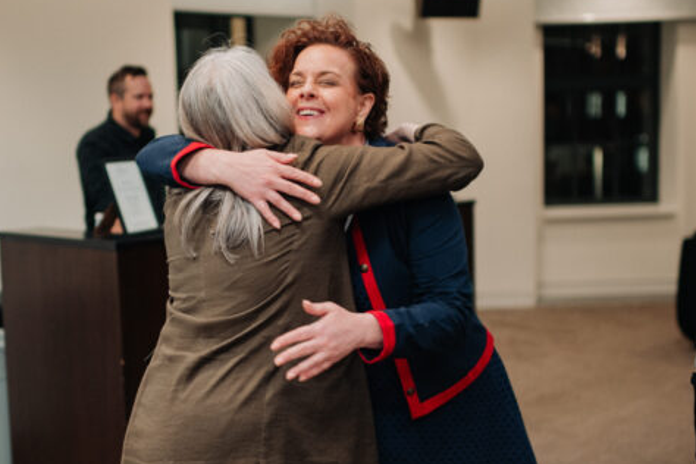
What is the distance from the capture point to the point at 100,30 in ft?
19.7

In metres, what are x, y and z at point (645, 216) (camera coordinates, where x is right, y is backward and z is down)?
(2.59, -8.49, -0.13)

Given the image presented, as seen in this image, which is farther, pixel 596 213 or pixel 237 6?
pixel 596 213

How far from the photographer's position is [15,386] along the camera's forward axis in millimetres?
3484

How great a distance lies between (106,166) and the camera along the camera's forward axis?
3.20m

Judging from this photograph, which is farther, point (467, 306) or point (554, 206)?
point (554, 206)

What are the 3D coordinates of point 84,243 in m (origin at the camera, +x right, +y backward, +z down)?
(-0.85, -3.10, 0.04)

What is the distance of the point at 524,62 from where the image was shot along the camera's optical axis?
8.14m

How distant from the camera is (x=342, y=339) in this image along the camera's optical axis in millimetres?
1562

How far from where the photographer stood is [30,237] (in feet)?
11.0

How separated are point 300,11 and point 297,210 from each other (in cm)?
621

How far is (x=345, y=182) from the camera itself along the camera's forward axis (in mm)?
1674

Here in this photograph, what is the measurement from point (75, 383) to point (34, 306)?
0.33m

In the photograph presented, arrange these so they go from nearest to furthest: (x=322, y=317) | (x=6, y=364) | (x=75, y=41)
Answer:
(x=322, y=317) → (x=6, y=364) → (x=75, y=41)

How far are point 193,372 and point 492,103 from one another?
22.3ft

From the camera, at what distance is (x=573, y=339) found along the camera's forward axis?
6711mm

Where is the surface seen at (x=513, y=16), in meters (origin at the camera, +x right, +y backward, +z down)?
(1.37, -8.09, -1.78)

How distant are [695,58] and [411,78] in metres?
2.58

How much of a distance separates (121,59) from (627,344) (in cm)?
382

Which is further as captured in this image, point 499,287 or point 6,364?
point 499,287

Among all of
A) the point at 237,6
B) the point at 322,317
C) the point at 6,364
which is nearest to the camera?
the point at 322,317

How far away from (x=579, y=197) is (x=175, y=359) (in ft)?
24.4

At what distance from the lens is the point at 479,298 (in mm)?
8188
